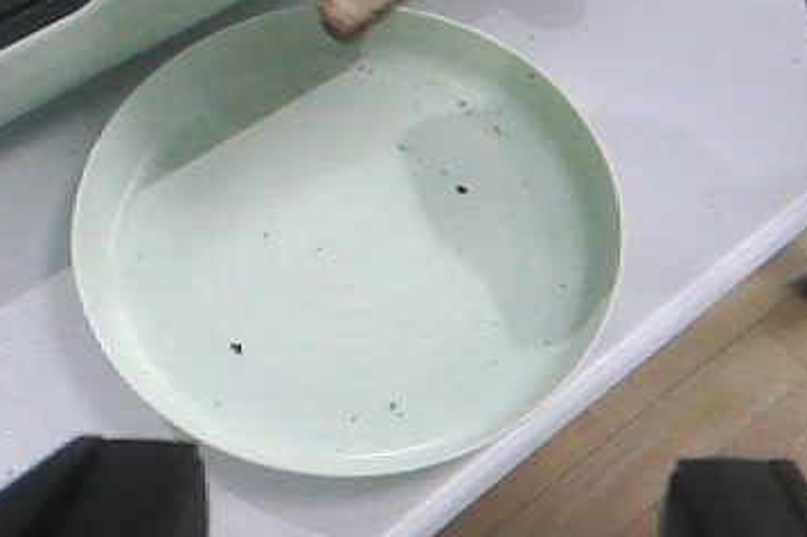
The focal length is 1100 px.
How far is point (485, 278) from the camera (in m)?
0.384
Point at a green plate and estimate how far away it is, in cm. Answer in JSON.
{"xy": [346, 251], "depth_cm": 38.7}
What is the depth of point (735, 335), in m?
1.243
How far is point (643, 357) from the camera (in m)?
0.384
